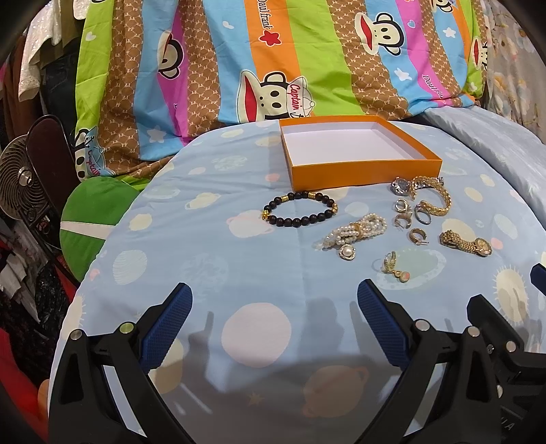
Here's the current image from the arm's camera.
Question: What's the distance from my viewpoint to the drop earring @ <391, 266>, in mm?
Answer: 144 mm

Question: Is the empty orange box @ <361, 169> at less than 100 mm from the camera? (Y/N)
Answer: N

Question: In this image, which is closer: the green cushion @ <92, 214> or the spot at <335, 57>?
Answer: the green cushion @ <92, 214>

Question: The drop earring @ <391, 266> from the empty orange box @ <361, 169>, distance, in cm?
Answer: 11 cm

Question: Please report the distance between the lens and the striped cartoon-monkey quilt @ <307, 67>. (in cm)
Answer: 48 cm

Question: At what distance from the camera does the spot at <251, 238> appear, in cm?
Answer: 19 cm

